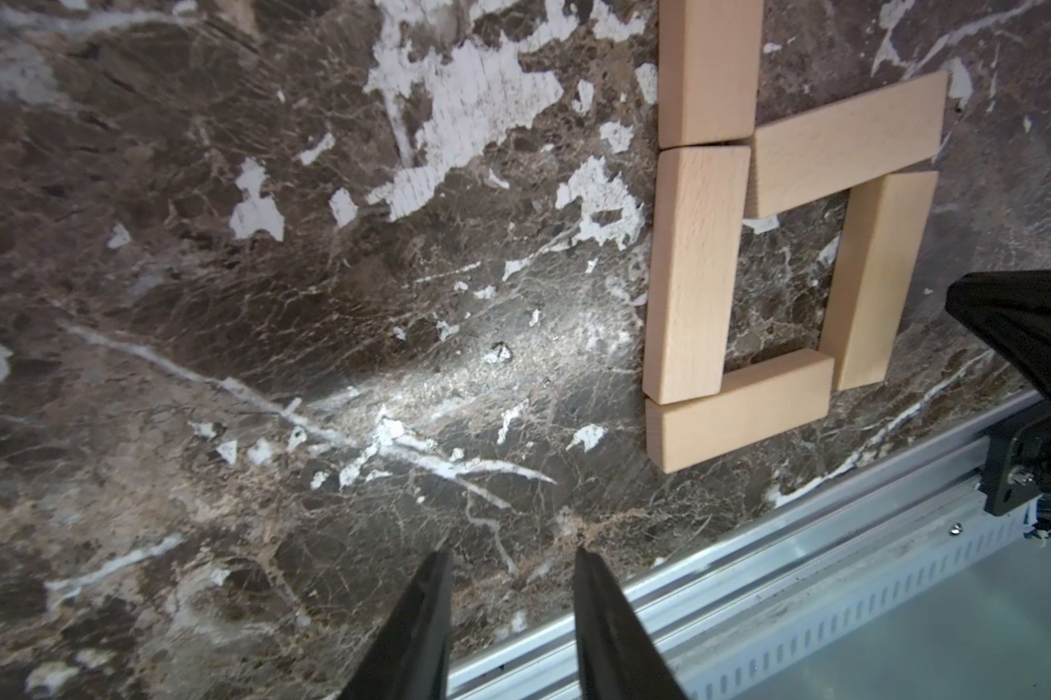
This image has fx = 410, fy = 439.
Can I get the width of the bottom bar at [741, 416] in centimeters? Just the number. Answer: 3.3
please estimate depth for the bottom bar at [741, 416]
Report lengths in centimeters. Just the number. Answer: 18.2
